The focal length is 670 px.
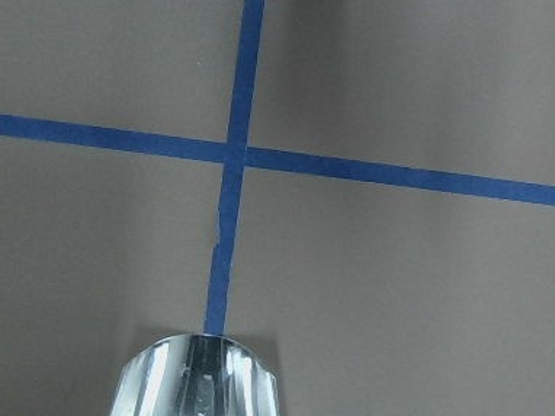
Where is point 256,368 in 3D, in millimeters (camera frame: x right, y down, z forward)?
(-10, 77, 318)

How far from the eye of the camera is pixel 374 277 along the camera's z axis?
336 mm

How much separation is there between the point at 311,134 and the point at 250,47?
0.169ft

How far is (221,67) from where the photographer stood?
1.096 ft

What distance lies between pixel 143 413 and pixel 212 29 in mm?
186

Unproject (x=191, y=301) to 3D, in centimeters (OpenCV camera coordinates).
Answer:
(-4.2, 4.6, 33.1)

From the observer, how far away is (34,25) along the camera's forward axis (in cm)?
33.0

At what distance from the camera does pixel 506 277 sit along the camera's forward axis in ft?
1.112

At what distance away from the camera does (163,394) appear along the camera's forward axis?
31.1 cm

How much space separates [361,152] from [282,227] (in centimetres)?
5.5

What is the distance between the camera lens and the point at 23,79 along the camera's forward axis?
1.081 ft

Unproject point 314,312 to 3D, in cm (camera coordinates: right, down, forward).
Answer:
(1.9, 5.2, 33.4)

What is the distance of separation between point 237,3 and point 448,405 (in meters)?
0.227

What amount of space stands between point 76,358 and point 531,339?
0.229m

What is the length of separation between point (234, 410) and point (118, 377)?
0.061m

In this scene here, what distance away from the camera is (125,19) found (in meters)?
0.333

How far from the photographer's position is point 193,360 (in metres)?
0.318

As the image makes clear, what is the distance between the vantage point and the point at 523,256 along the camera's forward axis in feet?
1.114
